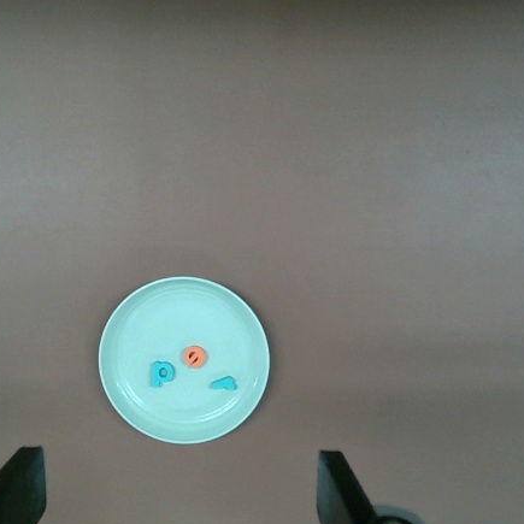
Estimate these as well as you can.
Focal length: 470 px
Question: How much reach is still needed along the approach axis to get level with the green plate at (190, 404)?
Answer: Only counting the approach direction, the green plate at (190, 404) is forward of the fingertip plane by 38.9 centimeters.

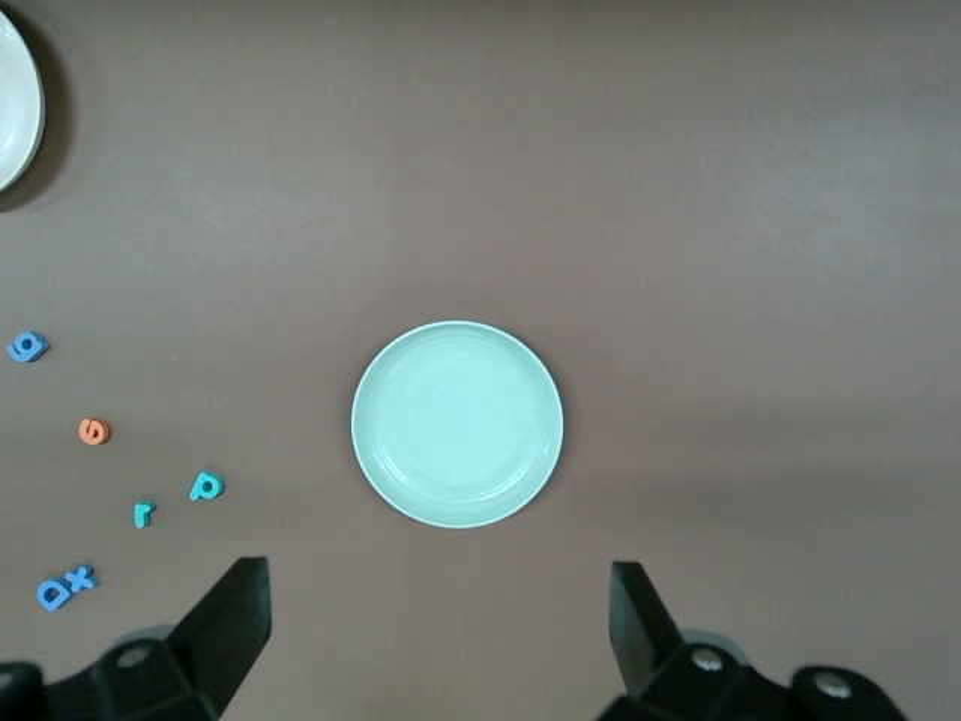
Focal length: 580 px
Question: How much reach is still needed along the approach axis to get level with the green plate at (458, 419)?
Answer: Only counting the approach direction, the green plate at (458, 419) is forward of the fingertip plane by 39.6 centimeters.

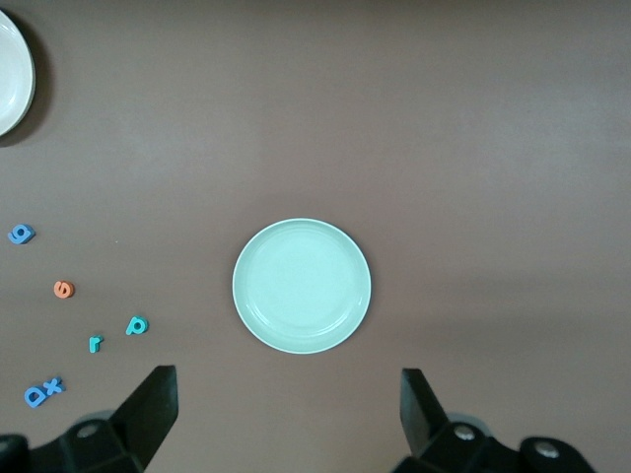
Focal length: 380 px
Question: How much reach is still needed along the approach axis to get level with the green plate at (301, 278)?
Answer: Only counting the approach direction, the green plate at (301, 278) is forward of the fingertip plane by 39.6 centimeters.

